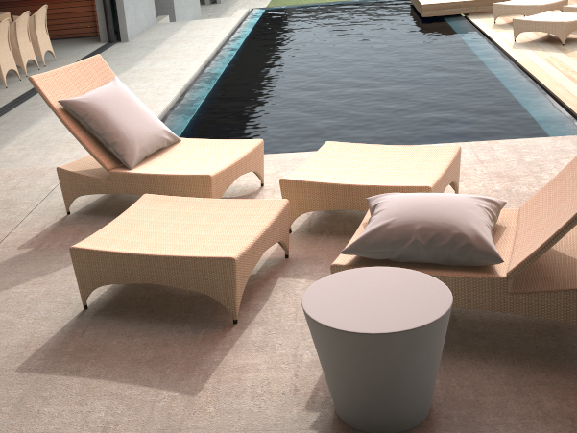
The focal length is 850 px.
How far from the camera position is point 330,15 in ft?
48.6

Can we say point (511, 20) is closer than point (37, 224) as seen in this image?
No

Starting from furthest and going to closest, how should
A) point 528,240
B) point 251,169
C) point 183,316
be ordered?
point 251,169 → point 183,316 → point 528,240

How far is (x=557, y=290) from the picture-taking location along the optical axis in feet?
9.91

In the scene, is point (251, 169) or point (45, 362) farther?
point (251, 169)

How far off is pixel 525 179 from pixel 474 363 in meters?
2.06

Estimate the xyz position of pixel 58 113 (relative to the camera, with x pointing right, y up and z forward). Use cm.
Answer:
(-130, 58, 470)

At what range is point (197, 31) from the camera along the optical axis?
14.4m

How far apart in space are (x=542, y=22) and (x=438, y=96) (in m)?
2.88

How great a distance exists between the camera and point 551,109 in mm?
7498

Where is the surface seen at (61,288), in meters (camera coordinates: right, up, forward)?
(-1.06, -0.34, 3.96)

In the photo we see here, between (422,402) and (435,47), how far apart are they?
875 centimetres

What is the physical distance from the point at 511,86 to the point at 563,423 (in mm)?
6181

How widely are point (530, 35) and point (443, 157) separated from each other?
7.39 metres

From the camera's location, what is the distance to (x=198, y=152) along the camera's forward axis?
16.3ft

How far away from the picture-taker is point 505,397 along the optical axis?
2886mm

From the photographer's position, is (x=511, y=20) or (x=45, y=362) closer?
(x=45, y=362)

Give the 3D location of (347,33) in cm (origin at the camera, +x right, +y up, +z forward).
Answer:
(89, 278, 1274)

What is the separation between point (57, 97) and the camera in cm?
477

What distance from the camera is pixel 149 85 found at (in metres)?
10.0

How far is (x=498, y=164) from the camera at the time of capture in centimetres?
518

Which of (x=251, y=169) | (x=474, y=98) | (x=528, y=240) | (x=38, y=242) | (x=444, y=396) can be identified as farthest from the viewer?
(x=474, y=98)

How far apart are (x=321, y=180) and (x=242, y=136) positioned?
3.32m
